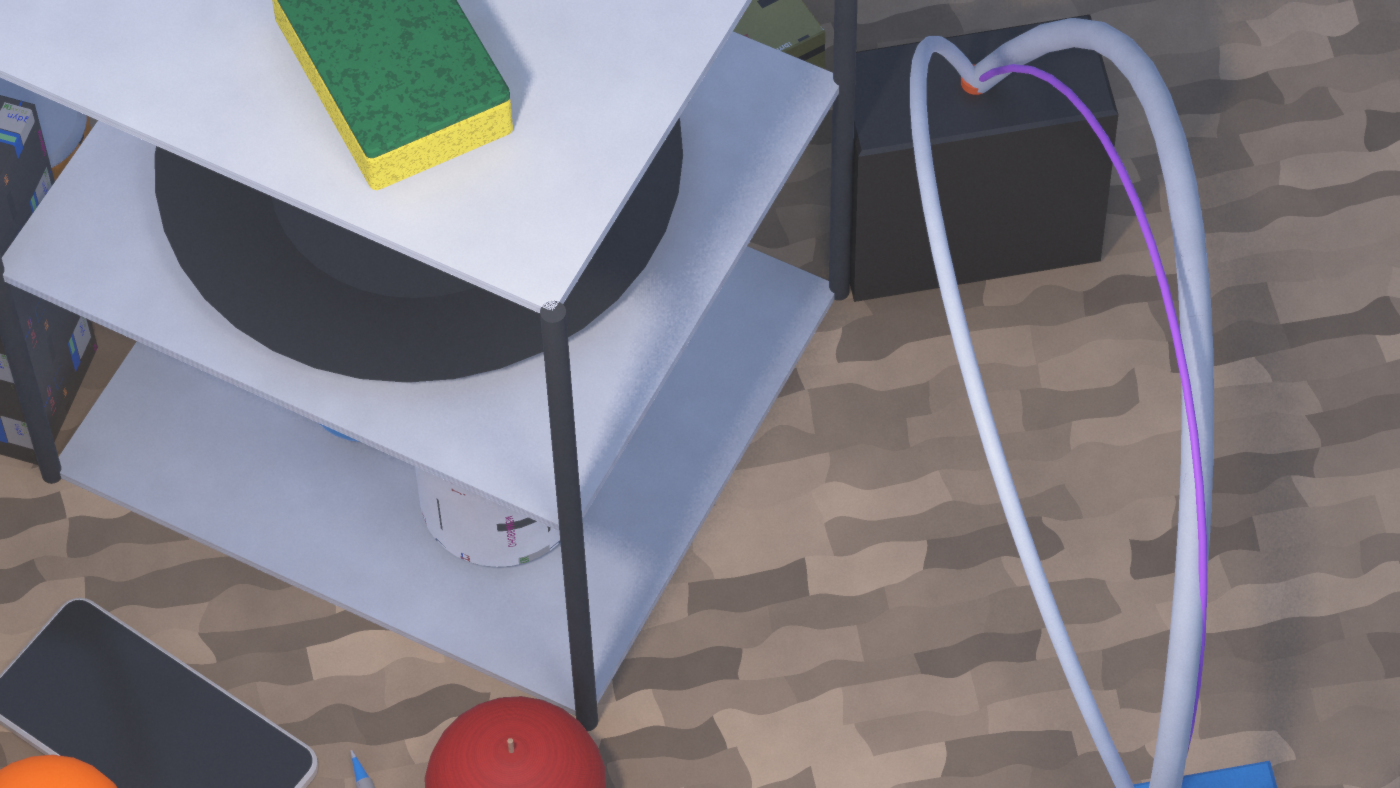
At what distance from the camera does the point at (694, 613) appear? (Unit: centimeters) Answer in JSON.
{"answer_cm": 210}
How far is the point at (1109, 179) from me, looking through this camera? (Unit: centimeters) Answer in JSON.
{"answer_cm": 213}
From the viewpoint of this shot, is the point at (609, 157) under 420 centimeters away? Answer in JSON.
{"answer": true}
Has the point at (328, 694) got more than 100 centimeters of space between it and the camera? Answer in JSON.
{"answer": true}
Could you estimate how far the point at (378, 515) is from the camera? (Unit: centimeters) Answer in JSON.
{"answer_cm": 212}
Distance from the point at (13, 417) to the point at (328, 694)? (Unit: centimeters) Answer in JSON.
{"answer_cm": 21}
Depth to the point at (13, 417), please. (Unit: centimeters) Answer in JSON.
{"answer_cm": 211}
